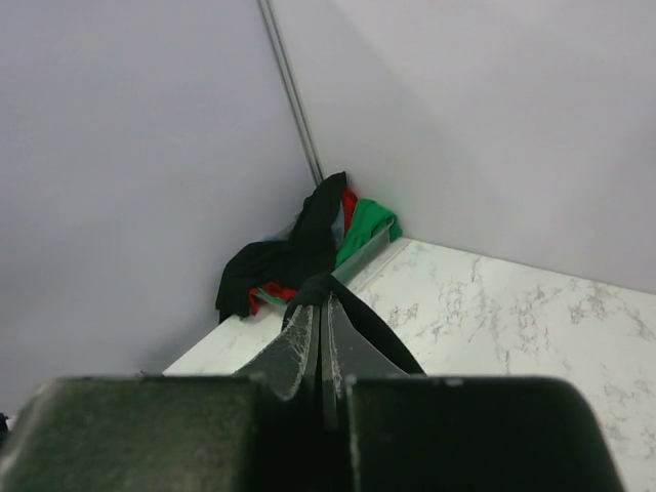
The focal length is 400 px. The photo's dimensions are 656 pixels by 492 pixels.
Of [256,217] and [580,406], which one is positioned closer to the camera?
[580,406]

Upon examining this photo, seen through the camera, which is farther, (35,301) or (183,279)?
(183,279)

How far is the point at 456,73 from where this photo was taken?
0.797 metres

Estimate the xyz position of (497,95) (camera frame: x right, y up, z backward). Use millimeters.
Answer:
(331, 292, -767)

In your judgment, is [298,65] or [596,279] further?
[298,65]

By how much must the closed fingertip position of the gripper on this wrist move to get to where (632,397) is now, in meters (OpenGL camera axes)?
(0.489, -0.217, -0.479)

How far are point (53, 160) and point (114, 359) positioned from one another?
1.565 feet

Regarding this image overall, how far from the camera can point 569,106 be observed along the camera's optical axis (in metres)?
0.694

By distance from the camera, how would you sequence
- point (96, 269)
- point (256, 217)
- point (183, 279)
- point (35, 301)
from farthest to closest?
1. point (256, 217)
2. point (183, 279)
3. point (96, 269)
4. point (35, 301)

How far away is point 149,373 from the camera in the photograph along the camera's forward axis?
102.5 centimetres

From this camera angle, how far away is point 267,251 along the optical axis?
1.145m

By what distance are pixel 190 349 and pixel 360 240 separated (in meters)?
0.531

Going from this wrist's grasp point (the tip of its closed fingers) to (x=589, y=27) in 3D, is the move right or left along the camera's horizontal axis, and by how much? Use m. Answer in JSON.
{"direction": "right", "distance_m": 0.410}

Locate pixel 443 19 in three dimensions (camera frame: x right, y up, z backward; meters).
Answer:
(0.223, 0.433, -0.757)

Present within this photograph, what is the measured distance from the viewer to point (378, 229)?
1.105 meters

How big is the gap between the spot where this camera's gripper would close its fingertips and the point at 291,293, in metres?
0.885

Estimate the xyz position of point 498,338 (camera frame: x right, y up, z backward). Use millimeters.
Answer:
(342, -182, -791)

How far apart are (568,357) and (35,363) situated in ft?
3.492

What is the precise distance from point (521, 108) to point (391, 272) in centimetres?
49.1

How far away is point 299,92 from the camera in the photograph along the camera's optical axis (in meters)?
1.136

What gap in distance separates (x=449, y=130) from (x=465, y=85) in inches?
4.17

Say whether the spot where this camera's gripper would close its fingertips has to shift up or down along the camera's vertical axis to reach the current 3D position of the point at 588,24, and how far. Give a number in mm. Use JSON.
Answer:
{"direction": "up", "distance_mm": 366}

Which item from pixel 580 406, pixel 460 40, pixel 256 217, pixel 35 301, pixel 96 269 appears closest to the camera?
pixel 580 406

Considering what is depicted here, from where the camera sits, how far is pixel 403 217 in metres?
1.138

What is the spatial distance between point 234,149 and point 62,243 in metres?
0.462

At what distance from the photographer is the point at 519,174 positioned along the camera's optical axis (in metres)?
0.827

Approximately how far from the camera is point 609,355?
0.697 meters
